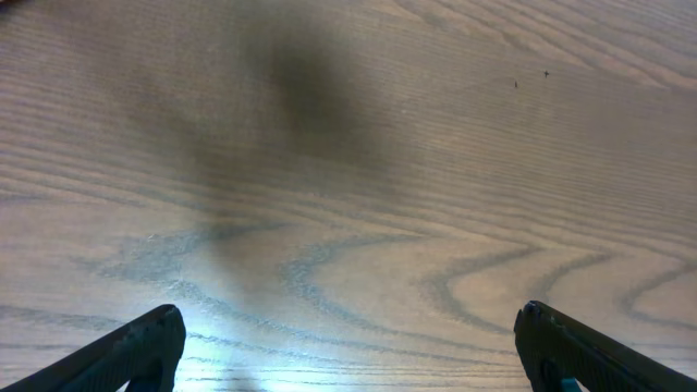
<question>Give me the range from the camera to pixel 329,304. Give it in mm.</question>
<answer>251 millimetres</answer>
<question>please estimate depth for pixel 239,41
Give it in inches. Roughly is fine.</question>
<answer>10 inches</answer>
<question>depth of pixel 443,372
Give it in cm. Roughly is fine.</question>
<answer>27 centimetres</answer>
